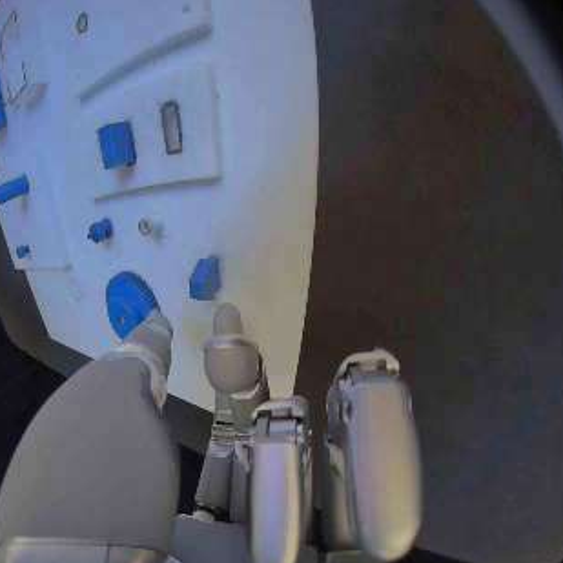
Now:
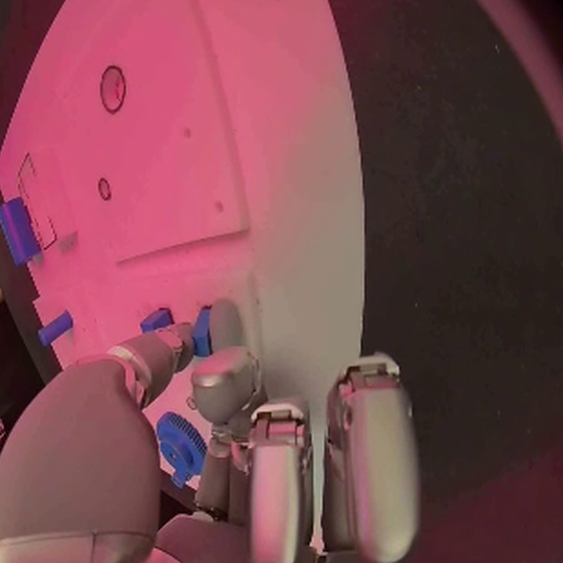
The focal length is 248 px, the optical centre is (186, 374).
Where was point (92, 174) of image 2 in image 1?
[72, 14]
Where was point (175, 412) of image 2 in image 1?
[127, 268]
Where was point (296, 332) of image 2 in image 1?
[256, 120]
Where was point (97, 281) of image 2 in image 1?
[59, 130]
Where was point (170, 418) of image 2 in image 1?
[120, 273]
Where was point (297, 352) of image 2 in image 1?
[258, 142]
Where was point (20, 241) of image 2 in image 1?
out of view
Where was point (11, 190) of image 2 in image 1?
out of view
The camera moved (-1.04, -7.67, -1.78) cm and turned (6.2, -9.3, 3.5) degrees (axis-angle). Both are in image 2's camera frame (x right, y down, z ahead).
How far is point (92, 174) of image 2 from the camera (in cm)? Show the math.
In image 1: (72, 14)
Lens distortion: too large to triangulate
Depth by eye ≈ 14.0 cm
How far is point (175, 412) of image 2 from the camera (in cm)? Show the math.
In image 1: (127, 268)
Lens distortion: too large to triangulate
Depth by eye ≈ 23.2 cm
